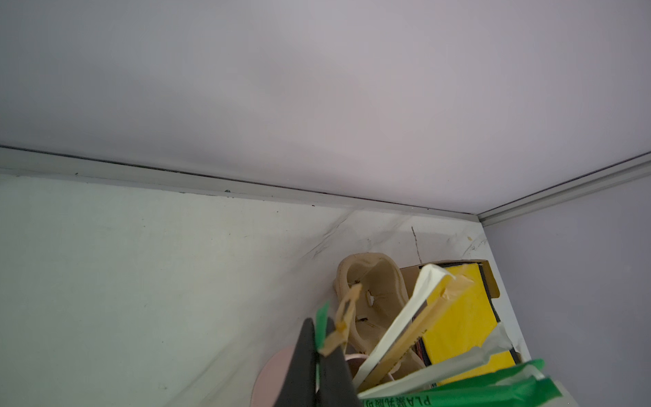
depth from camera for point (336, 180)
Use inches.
Close to 14.4 inches.
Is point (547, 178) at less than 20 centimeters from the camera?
No.
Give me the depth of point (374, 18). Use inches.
It's about 6.3 inches away.
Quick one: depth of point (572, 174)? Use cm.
That's 47.6 centimeters.
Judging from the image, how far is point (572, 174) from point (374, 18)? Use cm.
Looks like 56.2 centimeters.
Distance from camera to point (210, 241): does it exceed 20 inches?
No.
